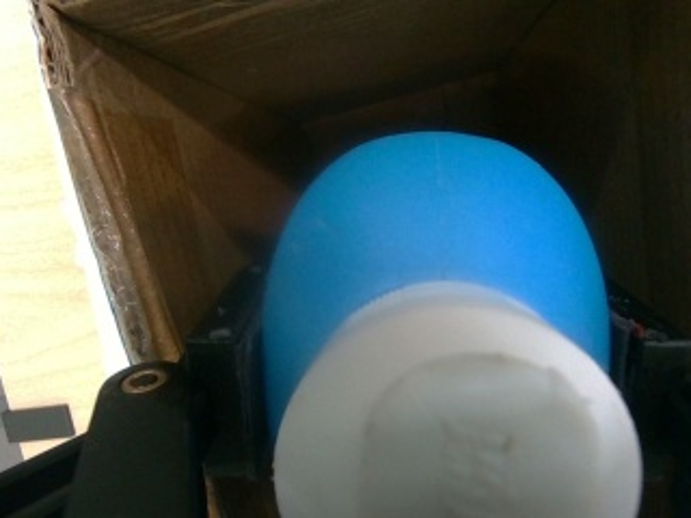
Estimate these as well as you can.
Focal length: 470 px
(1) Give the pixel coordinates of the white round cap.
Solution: column 463, row 421
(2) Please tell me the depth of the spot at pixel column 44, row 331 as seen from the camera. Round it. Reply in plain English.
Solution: About 29 cm.
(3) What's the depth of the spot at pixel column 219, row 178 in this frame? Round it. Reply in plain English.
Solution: Roughly 11 cm.
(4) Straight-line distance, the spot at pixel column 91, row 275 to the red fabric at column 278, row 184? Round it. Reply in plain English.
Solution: I can't see the red fabric here.
